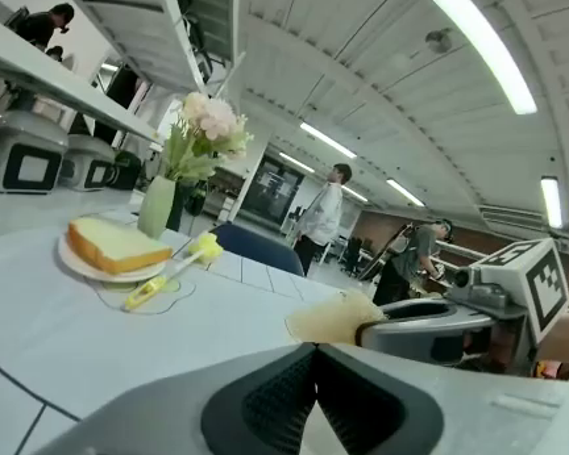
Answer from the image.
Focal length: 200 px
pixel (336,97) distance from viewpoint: 2.91m
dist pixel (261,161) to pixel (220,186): 1.14m
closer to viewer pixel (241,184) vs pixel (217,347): Pixel (217,347)
